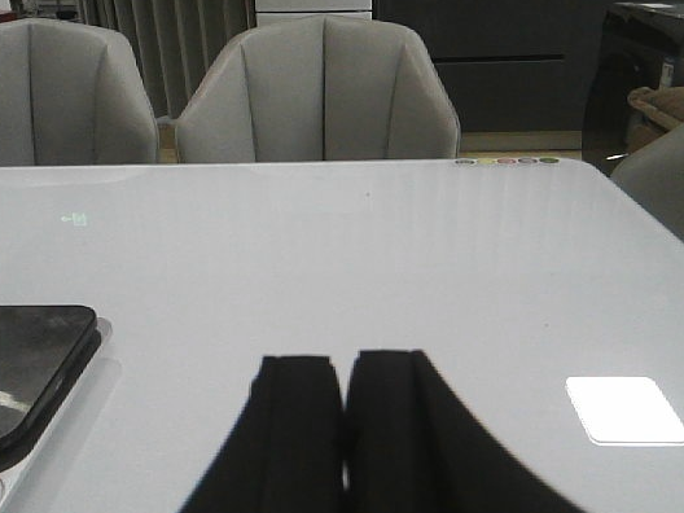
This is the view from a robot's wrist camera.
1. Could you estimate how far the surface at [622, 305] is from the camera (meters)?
approx. 0.521 meters
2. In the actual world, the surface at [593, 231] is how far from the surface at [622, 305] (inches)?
approx. 5.9 inches
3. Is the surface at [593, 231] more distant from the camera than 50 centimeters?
yep
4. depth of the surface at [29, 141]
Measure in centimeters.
approx. 115.3 centimeters
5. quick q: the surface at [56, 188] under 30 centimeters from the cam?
nope
